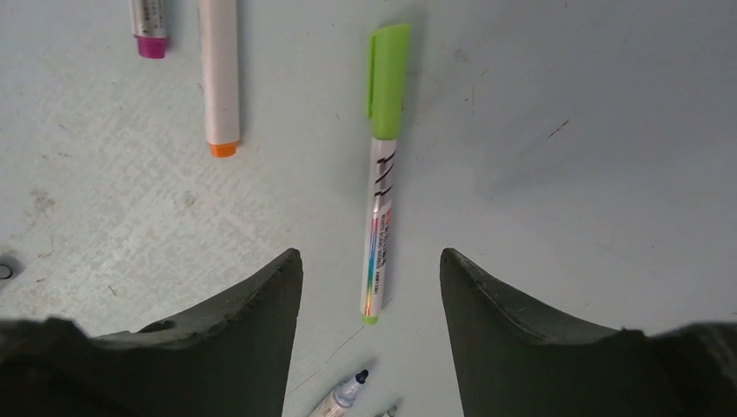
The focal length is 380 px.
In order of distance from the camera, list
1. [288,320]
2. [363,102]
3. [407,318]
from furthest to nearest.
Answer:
[407,318]
[363,102]
[288,320]

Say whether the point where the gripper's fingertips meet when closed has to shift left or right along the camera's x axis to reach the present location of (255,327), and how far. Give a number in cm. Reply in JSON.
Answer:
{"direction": "left", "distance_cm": 2.7}

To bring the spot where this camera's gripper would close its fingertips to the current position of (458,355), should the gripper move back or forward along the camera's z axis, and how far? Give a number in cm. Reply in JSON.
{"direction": "back", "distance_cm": 3.2}

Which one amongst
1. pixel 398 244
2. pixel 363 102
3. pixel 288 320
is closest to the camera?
pixel 288 320

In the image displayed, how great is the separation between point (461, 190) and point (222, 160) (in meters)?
0.105

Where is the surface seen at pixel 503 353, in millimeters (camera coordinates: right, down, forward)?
(27, 30, 77)

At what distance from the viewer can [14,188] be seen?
0.172m

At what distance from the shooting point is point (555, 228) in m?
0.174

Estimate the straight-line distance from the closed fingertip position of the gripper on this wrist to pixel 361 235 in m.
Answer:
0.030

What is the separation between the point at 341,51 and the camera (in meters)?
0.140

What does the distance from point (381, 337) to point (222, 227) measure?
10.5cm

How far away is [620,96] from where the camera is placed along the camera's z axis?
145 mm

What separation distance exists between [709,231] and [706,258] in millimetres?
16

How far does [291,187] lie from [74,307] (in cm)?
15.0

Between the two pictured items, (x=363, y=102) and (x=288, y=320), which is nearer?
(x=288, y=320)

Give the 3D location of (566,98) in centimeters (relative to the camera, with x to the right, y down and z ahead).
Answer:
(7.6, -4.3, 14.6)

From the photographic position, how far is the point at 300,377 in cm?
22.7

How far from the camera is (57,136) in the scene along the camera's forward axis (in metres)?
0.159

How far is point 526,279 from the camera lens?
18.8 centimetres

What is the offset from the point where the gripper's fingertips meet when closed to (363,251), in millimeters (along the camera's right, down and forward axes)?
(-3, 2, 29)

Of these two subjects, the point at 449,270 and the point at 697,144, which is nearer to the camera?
the point at 449,270

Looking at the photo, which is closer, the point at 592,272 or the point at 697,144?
the point at 697,144

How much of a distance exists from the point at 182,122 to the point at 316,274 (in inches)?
3.66

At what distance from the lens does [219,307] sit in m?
0.086

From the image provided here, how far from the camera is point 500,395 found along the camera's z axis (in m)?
0.079

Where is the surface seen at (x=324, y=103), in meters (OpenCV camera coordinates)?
(-0.019, -0.042, 0.150)

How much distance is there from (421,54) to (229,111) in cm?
7.8
